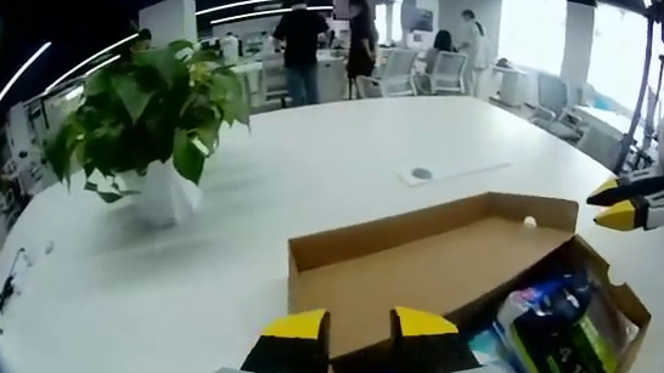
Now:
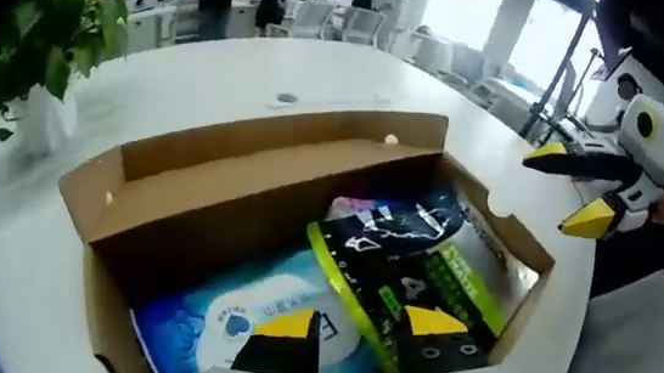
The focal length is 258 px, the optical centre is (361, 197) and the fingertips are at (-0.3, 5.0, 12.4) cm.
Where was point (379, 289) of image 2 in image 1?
[546, 359]
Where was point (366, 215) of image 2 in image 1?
[536, 306]
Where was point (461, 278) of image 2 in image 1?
[591, 340]
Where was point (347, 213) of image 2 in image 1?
[520, 304]
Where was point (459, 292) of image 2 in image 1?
[590, 351]
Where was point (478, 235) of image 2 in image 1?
[602, 303]
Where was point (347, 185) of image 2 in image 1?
[517, 280]
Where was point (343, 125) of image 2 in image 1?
[483, 207]
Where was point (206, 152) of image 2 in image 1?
[368, 246]
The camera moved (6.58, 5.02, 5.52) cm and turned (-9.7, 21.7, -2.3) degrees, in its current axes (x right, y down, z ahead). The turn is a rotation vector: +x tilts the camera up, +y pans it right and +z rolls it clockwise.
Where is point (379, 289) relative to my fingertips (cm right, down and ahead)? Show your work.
Same point in image 1: (546, 359)
Lens distortion: too large to triangulate
Estimated depth ≈ 13.2 cm
Right of the camera ≈ 1.0 cm
Down from the camera ≈ 5.0 cm
From the fingertips = (right, down, depth) − fingertips = (1.0, 5.0, 13.2) − (-0.3, 5.0, 12.4) = (1.3, 0.0, 0.8) cm
Between the fingers? maybe
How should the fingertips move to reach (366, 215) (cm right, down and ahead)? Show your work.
Same point in image 1: (536, 306)
Lens distortion: too large to triangulate
Estimated depth ≈ 16.3 cm
Right of the camera = (x − centre x) × depth ÷ focal length = (366 − 361) × 16.3 ÷ 258 = 0.3 cm
Down from the camera = (y − centre y) × depth ÷ focal length = (215 − 197) × 16.3 ÷ 258 = 1.1 cm
From the fingertips = (right, down, depth) − fingertips = (0.3, 1.1, 16.3) − (-0.3, 5.0, 12.4) = (0.6, -3.9, 3.9) cm
Between the fingers? no
